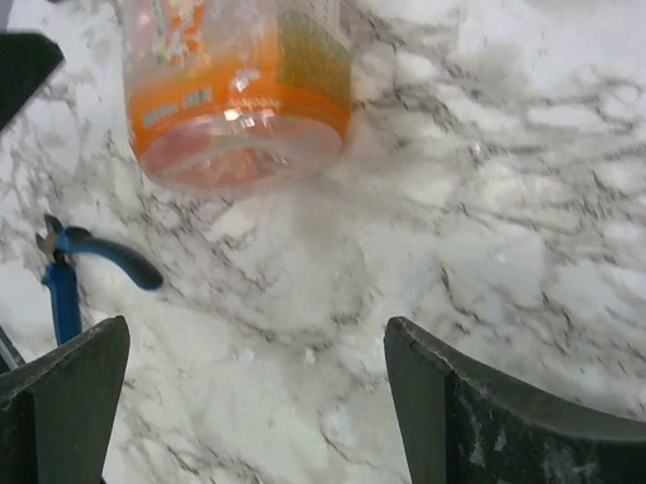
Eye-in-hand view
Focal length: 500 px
**Question:** How far is the bottle in front of your fingers, counting only the gripper's forward direction?
**Answer:** approximately 11.0 cm

**Question:** Is the bottle left or right of the gripper, and by how much?
**Answer:** left 0.8 cm

